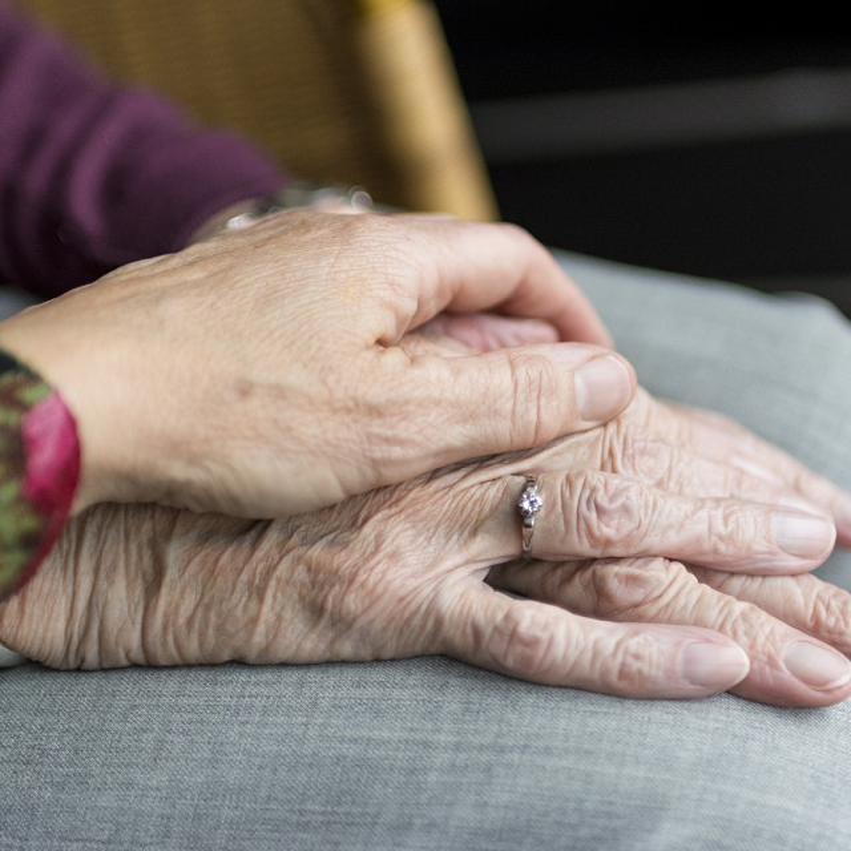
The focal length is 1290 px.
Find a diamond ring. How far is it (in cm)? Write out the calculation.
Position in the image: (529, 512)
Opposite edges: (525, 560), (532, 476)
Size in pixels = sqrt((532 - 525)^2 + (560 - 476)^2) = 84 px
Actual size ≈ 1.9 cm
Distance = focal length * actual size / size in pixels = 1290 * 1.9 / 84 = 29.2 cm
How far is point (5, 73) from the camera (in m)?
0.40
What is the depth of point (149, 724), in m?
0.28
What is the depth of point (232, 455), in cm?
27.3
